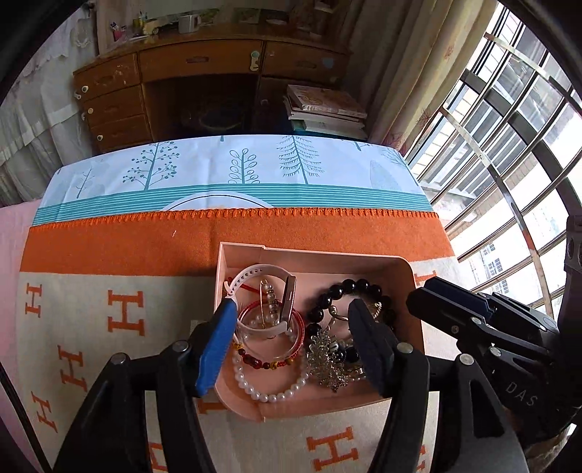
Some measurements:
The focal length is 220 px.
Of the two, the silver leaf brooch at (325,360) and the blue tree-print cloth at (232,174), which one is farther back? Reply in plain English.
That's the blue tree-print cloth.
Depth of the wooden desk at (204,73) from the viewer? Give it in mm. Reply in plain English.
It's 622 mm away.
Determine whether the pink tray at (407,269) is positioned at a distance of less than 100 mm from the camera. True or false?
false
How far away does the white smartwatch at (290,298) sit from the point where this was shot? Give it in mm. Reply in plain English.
The depth is 177 mm.
